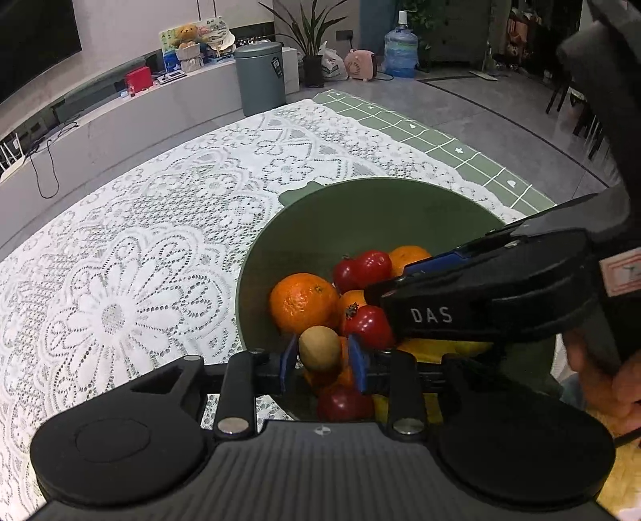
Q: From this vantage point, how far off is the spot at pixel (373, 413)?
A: about 15.0 centimeters
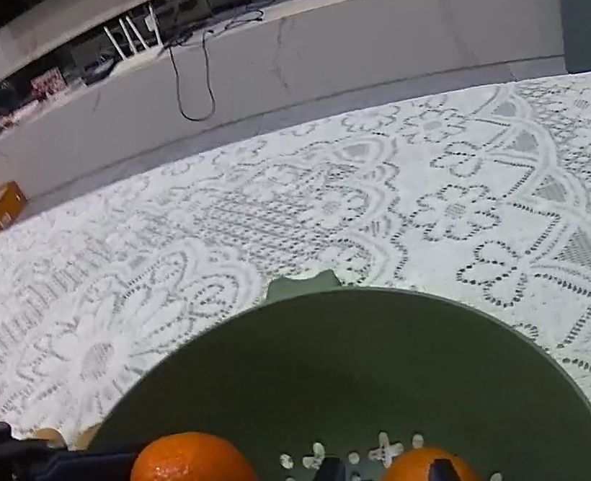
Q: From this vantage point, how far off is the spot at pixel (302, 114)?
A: about 168.5 centimeters
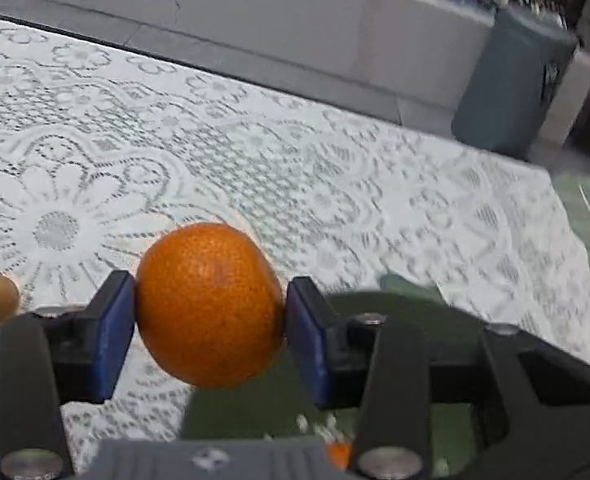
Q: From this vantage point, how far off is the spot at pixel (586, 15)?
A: about 186.9 centimeters
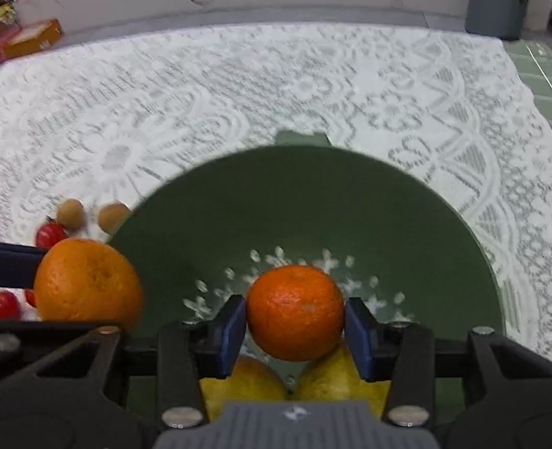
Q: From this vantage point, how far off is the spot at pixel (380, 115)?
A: about 35.7 centimeters
